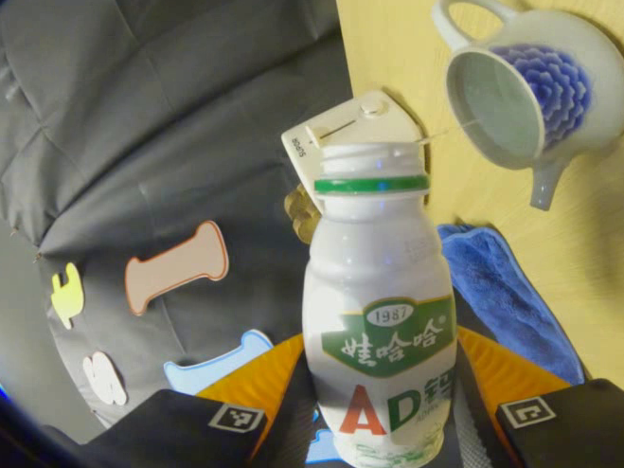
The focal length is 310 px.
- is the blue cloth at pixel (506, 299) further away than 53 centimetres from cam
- no
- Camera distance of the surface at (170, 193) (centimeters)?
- Depth: 74 centimetres.
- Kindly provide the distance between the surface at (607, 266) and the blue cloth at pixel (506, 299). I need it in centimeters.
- approx 18 centimetres
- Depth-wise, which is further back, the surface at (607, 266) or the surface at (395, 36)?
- The surface at (395, 36) is the farther one.
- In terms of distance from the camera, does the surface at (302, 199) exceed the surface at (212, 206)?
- no
